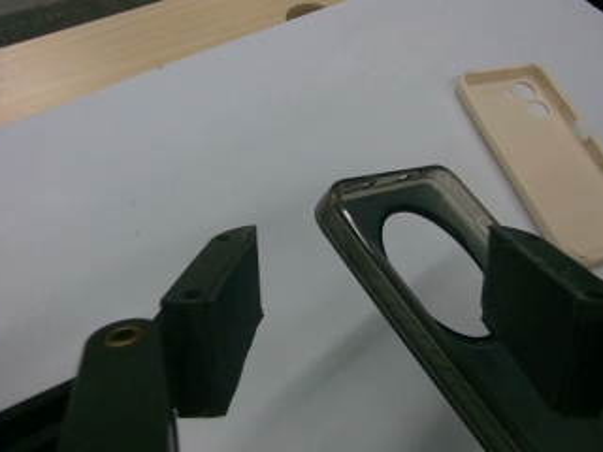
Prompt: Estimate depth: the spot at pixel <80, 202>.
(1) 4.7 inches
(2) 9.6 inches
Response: 2

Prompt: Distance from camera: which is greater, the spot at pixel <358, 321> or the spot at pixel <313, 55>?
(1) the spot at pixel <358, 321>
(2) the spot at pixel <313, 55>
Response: 2

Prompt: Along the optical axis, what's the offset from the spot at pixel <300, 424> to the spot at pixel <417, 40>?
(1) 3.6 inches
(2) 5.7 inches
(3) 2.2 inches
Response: 2

